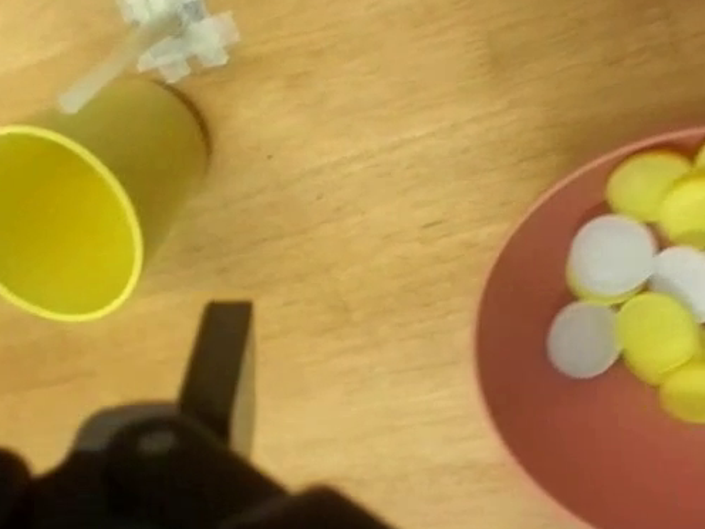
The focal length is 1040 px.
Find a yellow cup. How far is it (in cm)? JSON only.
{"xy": [73, 249], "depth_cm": 41.4}
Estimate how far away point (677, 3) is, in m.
0.354
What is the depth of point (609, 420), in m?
0.403
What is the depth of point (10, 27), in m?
0.443
